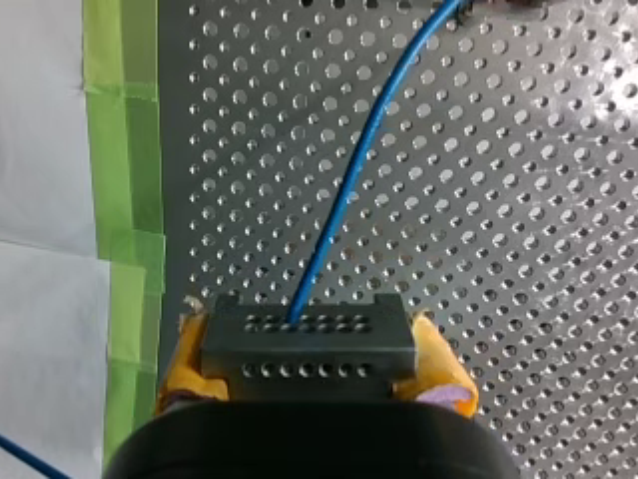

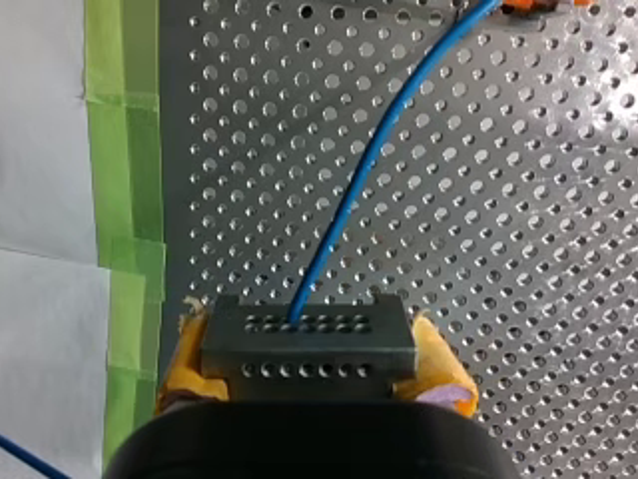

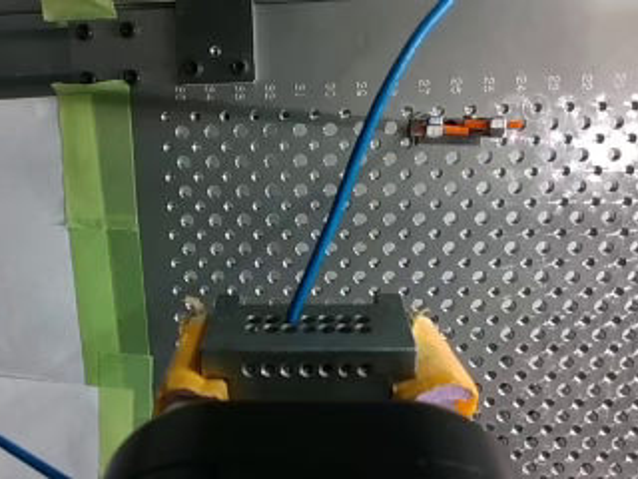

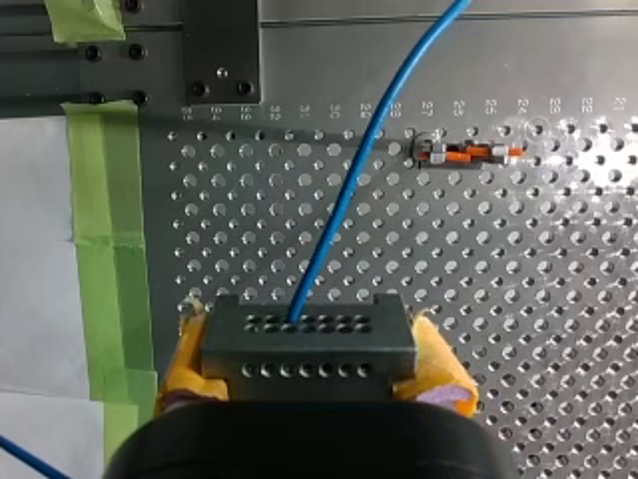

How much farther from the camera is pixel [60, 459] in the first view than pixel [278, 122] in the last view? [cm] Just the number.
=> 9.9
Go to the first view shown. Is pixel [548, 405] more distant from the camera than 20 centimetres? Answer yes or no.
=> Yes
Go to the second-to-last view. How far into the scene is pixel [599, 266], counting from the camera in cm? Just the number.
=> 40.6
